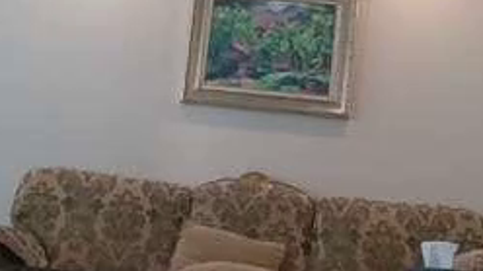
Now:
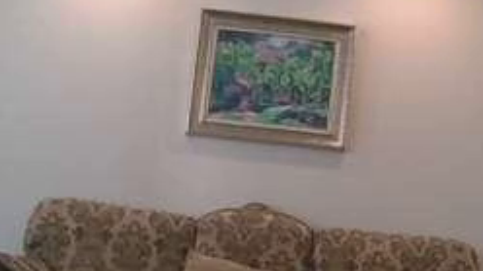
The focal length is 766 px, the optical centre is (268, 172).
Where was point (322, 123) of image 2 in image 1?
[323, 90]
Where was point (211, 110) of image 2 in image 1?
[207, 77]
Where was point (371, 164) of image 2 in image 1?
[375, 132]
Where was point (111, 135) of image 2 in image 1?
[104, 104]
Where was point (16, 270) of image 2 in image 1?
[2, 238]
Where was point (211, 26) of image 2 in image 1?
out of view
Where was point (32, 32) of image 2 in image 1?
out of view
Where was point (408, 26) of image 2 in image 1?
out of view
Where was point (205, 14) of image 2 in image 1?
out of view
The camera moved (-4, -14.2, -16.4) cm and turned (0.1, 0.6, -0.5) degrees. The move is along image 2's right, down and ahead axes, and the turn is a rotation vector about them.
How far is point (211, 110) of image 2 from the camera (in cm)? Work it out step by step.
In image 1: (207, 77)
Lens distortion: small
Corrected for the turn = (207, 77) rotated by (-0.1, -0.6, 0.5) degrees = (200, 78)
Parallax in y = 78 - 110 = -32 px
Pixels from centre = 78 - 172 = -94 px
Depth = (focal length · move down - pixels from centre · move ahead) / parallax = (766 · (-14.2) - (-94) · (-16.4)) / (-32) = (-10877.2 - 1541.6) / (-32) = -12418.8 / (-32) = 388.1 cm
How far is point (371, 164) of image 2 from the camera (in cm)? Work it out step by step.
In image 1: (375, 132)
Lens distortion: small
Corrected for the turn = (375, 132) rotated by (-0.1, -0.6, 0.5) degrees = (367, 134)
Parallax in y = 134 - 164 = -30 px
Pixels from centre = 134 - 172 = -38 px
Depth = (focal length · move down - pixels from centre · move ahead) / parallax = (766 · (-14.2) - (-38) · (-16.4)) / (-30) = (-10877.2 - 623.2) / (-30) = -11500.4 / (-30) = 383.3 cm
